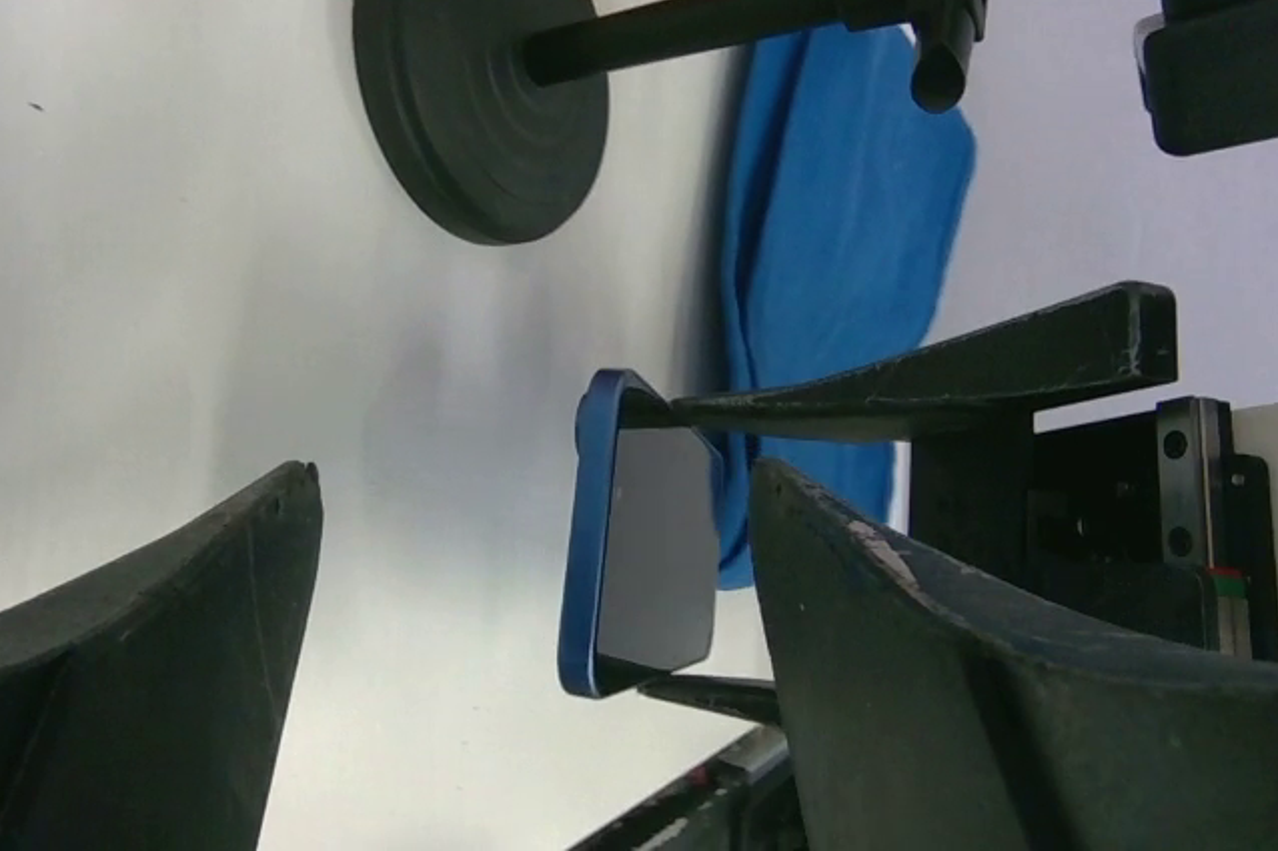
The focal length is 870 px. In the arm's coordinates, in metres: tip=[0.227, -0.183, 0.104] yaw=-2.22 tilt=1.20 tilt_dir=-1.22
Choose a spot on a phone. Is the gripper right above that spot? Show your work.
Phone: at (637, 611)
Spot straight below the gripper: (208, 458)
Gap right in the picture ≈ 0.056 m
Gap up in the picture ≈ -0.036 m
Picture right, in the arm's axes = (cos(yaw), sin(yaw)) = (cos(-2.22), sin(-2.22)) = (-0.605, -0.797)
Picture up, in the arm's axes = (-sin(yaw), cos(yaw)) = (0.797, -0.605)
Move = gap right * picture right + gap up * picture up = 0.056 * (-0.605, -0.797) + (-0.036) * (0.797, -0.605) = (-0.063, -0.023) m
Target = tip + move = (0.227, -0.183) + (-0.063, -0.023) = (0.164, -0.206) m
Distance to move = sqrt((-0.063)^2 + (-0.023)^2) = 0.067 m
Lined up (within 0.02 m)? 0.067 >= 0.02, so no
